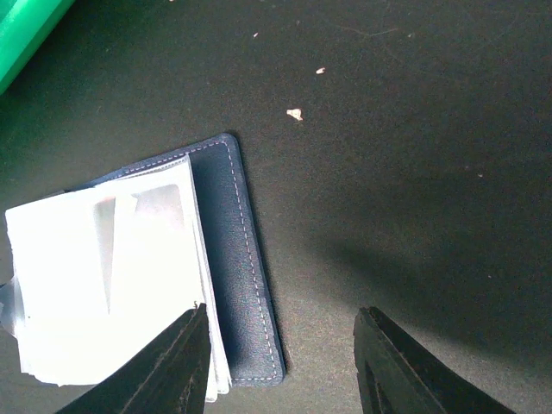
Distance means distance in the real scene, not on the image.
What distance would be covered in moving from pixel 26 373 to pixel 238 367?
154 mm

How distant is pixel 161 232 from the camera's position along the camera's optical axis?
0.466 ft

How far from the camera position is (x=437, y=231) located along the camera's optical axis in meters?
0.113

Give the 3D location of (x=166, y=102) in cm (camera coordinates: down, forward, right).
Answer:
(-4.8, 15.3, -4.8)

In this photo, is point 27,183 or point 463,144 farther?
point 27,183

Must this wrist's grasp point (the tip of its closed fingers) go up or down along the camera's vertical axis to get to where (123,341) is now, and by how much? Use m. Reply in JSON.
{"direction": "down", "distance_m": 0.028}

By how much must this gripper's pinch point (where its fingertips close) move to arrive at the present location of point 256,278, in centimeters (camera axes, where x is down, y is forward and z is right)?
(-0.5, 4.1, -0.9)

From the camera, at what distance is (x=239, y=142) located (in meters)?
0.140

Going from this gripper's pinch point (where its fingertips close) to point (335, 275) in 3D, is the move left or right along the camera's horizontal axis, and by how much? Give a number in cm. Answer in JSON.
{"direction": "right", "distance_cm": 2.1}

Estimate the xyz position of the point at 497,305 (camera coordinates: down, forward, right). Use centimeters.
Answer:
(3.1, 10.7, 7.2)

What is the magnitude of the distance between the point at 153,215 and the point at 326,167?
7.5 cm

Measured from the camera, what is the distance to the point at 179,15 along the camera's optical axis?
14.8cm

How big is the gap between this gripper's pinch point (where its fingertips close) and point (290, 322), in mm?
42

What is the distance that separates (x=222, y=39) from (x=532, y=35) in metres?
0.108

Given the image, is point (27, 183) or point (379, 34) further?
point (27, 183)

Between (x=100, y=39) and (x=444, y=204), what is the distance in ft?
0.572

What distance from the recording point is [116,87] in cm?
16.4

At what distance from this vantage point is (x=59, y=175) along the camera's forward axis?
0.183 metres

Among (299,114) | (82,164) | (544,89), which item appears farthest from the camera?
(82,164)

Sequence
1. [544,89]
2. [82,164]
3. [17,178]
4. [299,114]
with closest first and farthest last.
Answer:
[544,89] < [299,114] < [82,164] < [17,178]

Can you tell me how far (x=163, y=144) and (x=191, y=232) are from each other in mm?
47

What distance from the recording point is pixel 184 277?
13.8 cm

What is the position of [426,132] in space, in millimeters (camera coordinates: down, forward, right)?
(-25, 113, 52)

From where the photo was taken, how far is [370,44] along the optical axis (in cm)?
11.8

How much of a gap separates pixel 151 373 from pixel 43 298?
0.152m

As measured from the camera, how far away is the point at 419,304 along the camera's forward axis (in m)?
0.116
